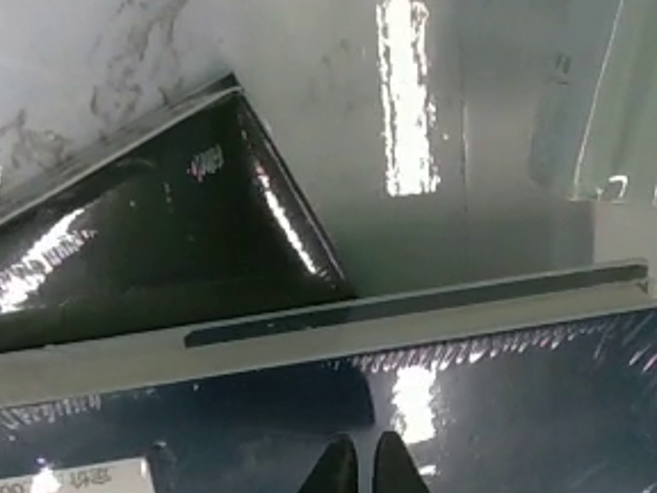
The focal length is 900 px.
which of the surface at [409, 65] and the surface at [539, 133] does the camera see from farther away the surface at [409, 65]
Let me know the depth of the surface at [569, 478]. 0.167 m
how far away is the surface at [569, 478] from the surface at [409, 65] 0.085 m
